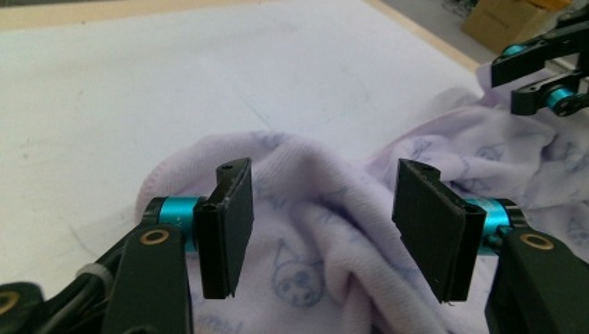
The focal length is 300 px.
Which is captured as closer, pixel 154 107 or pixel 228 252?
pixel 228 252

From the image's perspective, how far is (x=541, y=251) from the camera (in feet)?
0.202

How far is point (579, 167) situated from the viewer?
0.708 ft

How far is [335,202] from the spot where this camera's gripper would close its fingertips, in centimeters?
5.3

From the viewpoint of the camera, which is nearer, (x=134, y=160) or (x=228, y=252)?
(x=228, y=252)

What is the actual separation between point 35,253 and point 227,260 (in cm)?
13.3

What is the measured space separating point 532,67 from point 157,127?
294mm

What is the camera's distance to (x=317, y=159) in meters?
0.164

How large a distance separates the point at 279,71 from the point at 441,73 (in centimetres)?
22.7

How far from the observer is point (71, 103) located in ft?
0.683

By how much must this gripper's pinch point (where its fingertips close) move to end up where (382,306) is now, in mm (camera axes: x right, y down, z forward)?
(26, 48, 7)

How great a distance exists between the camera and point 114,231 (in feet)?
0.531

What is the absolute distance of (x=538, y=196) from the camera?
8.76 inches

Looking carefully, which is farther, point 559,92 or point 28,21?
point 28,21

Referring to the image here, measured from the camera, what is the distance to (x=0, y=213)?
15.3 centimetres

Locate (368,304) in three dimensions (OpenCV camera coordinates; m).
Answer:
(0.035, 0.064, 0.140)

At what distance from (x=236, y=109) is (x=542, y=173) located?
0.240 m

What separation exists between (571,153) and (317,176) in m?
0.197

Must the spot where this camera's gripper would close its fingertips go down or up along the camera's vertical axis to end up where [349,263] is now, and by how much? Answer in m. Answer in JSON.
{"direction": "down", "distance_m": 0.036}

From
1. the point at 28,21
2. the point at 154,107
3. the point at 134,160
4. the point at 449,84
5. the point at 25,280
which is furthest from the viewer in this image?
the point at 449,84

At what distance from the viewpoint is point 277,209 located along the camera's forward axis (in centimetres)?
17.5

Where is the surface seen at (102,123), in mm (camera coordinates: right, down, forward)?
(-131, -30, 204)

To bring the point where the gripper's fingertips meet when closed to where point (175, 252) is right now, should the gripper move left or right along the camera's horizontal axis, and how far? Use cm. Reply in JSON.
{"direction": "left", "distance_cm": 3.4}

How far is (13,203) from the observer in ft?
0.516

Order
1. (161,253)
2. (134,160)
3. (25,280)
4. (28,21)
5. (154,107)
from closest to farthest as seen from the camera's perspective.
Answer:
(161,253), (25,280), (134,160), (154,107), (28,21)

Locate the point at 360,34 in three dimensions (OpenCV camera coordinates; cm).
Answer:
(8.8, -17.7, 40.1)

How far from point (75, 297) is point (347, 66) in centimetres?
32.9
